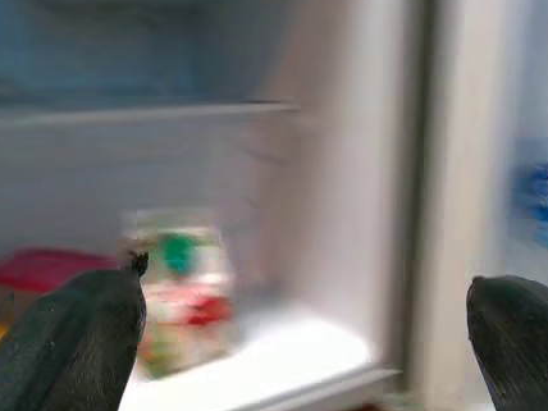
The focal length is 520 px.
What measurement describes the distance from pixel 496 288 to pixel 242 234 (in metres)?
0.466

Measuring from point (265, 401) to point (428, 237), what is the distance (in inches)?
6.41

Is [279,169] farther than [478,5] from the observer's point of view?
Yes

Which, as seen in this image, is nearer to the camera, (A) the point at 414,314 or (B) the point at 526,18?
(B) the point at 526,18

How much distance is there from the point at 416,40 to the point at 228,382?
27.2cm

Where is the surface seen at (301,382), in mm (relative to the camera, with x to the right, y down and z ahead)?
(20, 133, 382)

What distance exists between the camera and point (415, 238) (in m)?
0.370

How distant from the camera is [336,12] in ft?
1.314

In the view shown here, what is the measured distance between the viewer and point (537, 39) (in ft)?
0.832

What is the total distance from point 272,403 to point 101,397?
0.315 meters

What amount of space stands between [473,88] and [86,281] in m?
0.250

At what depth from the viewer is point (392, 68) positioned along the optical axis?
359mm

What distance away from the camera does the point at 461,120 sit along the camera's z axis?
0.297 metres

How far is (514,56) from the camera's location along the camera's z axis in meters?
0.251

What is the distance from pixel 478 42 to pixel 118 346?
25.5 centimetres

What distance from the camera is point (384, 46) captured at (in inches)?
14.26

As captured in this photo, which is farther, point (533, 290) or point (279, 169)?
point (279, 169)

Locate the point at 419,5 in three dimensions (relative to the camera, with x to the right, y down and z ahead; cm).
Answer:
(9.3, -12.8, 34.4)

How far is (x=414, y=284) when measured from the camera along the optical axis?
372mm

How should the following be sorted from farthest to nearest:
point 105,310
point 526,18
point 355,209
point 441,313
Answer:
point 355,209 → point 441,313 → point 526,18 → point 105,310

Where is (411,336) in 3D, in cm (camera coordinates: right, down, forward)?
(10.0, 9.5, 37.3)

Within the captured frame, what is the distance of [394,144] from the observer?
0.367 m

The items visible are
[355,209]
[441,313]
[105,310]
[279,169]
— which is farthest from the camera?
[279,169]
